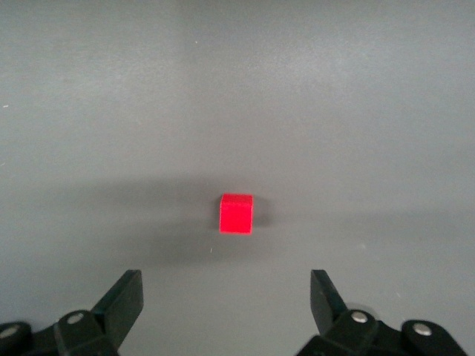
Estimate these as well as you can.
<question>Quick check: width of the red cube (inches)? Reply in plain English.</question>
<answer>Close to 1.3in.</answer>
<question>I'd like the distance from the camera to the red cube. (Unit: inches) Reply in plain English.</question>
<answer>Its depth is about 12.0in.</answer>
